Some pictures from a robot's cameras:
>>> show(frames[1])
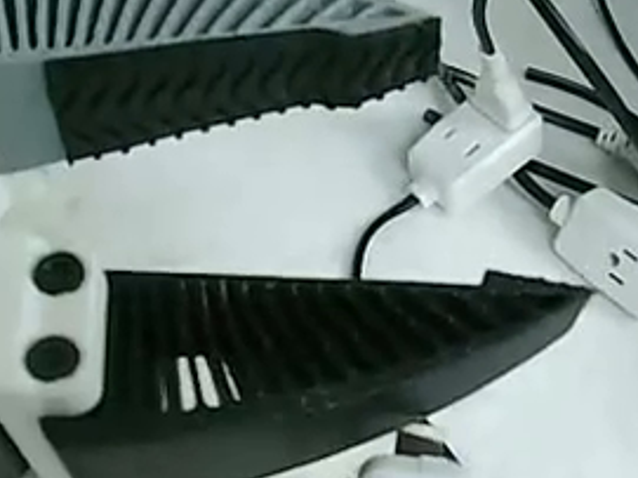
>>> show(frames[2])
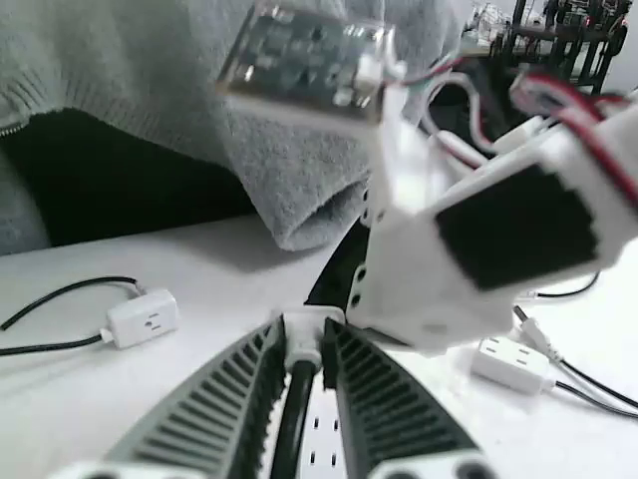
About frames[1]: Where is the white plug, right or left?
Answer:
right
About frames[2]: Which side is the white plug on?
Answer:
left
